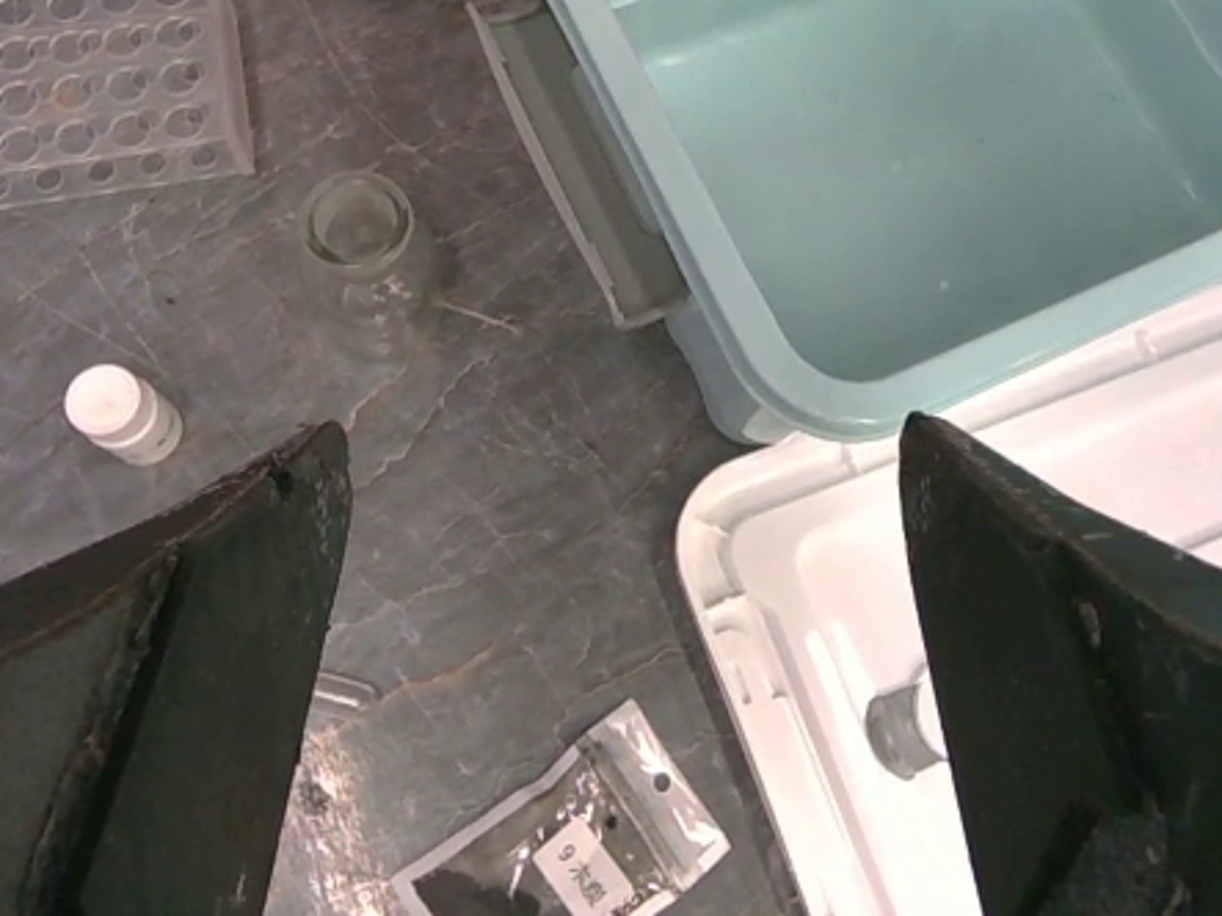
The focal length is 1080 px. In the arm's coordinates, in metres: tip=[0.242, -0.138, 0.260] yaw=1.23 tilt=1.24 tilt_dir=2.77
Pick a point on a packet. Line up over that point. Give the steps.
Packet: pixel (605, 840)
Going straight down, the gripper lands at: (556, 622)
Offset right in the picture: about 0.017 m
Offset up in the picture: about -0.070 m
Picture right, in the arm's axes = (cos(yaw), sin(yaw)) = (cos(1.23), sin(1.23)) = (0.334, 0.942)
Picture up, in the arm's axes = (-sin(yaw), cos(yaw)) = (-0.942, 0.334)
Move = offset right * picture right + offset up * picture up = 0.017 * (0.334, 0.942) + (-0.070) * (-0.942, 0.334) = (0.072, -0.007) m
Goal = tip + move = (0.242, -0.138) + (0.072, -0.007) = (0.314, -0.145) m
Distance to move = sqrt(0.072^2 + (-0.007)^2) = 0.072 m
Lined up before the move (within 0.02 m)? 0.072 >= 0.02, so no
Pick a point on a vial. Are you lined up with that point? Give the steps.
Vial: pixel (114, 406)
Going straight down, the gripper lands at: (556, 622)
Offset right in the picture: about -0.143 m
Offset up in the picture: about 0.061 m
Picture right, in the arm's axes = (cos(yaw), sin(yaw)) = (cos(1.23), sin(1.23)) = (0.334, 0.942)
Picture up, in the arm's axes = (-sin(yaw), cos(yaw)) = (-0.942, 0.334)
Move = offset right * picture right + offset up * picture up = -0.143 * (0.334, 0.942) + 0.061 * (-0.942, 0.334) = (-0.105, -0.114) m
Goal = tip + move = (0.242, -0.138) + (-0.105, -0.114) = (0.137, -0.252) m
Distance to move = sqrt((-0.105)^2 + (-0.114)^2) = 0.155 m
Lined up (within 0.02 m)? 0.155 >= 0.02, so no
